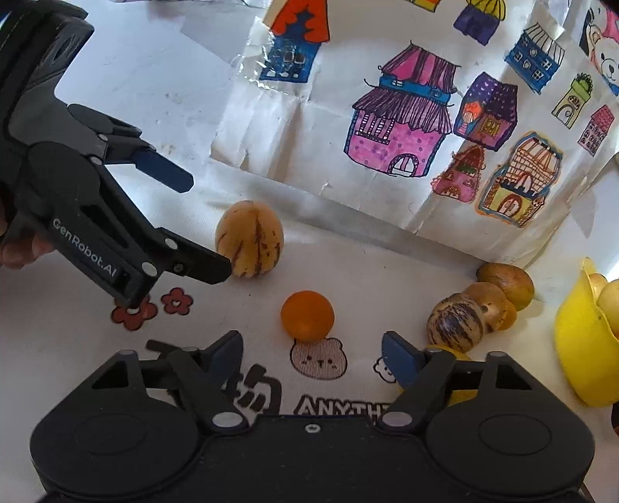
small orange (x, y) ... (x=308, y=315)
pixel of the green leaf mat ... not in view
